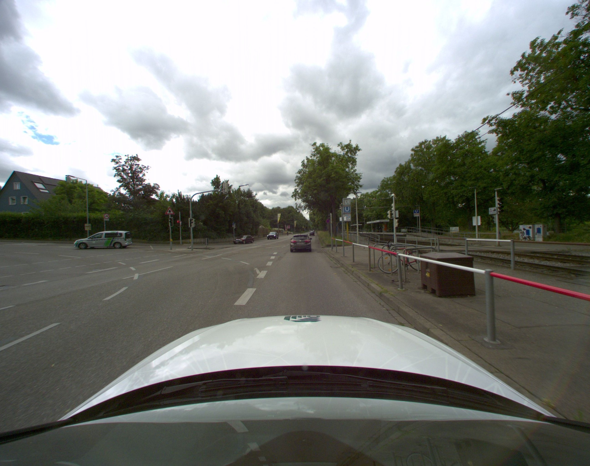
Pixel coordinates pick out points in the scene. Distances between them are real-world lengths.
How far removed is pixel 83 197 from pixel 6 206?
39.6 ft

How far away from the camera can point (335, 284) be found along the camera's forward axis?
266 inches

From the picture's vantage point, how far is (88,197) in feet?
124

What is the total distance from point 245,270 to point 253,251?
35.8ft

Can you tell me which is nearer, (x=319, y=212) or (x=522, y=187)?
(x=522, y=187)

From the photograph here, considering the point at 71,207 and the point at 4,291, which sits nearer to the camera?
the point at 4,291

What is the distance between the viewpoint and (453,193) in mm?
25516

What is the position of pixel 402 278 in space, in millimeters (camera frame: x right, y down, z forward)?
(2957, 1325, 6303)

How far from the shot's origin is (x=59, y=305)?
520 cm

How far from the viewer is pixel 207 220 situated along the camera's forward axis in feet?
109

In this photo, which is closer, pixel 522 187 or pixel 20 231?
pixel 522 187

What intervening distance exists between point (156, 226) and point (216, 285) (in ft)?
94.7

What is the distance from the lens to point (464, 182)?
916 inches

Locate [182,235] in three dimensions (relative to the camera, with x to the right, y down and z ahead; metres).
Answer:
(-16.20, 0.46, 30.77)

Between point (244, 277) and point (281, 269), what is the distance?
2.08 metres

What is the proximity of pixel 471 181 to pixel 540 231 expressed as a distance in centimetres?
816

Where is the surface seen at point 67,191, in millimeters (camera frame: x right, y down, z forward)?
(-40129, -6915, 38249)

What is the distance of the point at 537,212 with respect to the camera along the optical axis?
1937cm

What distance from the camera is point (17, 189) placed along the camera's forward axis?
3802 centimetres

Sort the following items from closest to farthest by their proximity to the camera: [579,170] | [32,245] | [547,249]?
[547,249] < [579,170] < [32,245]

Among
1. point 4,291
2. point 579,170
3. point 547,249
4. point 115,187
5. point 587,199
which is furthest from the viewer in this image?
point 115,187

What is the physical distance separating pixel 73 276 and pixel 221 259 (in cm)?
662

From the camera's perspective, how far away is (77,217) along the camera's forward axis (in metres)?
29.9
